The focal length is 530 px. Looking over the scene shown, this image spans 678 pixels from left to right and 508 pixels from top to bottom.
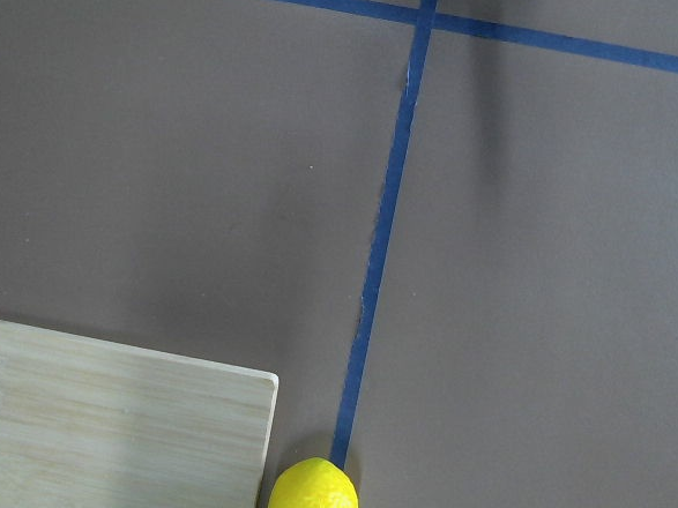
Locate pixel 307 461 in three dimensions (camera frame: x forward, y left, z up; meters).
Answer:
(0.320, 0.019, -0.124)

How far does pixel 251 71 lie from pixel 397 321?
0.606ft

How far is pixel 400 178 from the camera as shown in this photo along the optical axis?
0.336 metres

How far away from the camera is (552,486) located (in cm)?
33.5

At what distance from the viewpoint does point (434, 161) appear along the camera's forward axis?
1.102 feet

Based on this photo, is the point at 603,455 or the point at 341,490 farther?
the point at 603,455

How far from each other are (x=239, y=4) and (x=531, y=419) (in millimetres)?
322

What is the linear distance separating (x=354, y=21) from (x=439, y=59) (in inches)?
2.34

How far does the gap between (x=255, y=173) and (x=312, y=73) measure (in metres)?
0.073

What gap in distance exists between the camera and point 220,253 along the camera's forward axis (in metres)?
0.338

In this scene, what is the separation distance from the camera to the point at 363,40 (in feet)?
1.106

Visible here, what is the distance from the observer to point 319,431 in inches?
13.24

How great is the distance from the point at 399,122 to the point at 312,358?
0.159 meters

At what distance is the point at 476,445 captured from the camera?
335 mm

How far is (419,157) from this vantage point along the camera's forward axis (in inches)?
13.24

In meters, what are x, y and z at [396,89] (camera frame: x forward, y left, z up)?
(0.337, -0.037, 0.104)

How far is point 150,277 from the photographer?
33.9 centimetres

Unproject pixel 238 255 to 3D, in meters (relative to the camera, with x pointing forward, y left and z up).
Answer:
(0.338, 0.064, -0.001)

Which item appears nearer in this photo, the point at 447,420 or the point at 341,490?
the point at 341,490

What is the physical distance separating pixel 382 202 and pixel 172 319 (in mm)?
153

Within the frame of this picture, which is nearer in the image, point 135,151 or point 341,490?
point 341,490
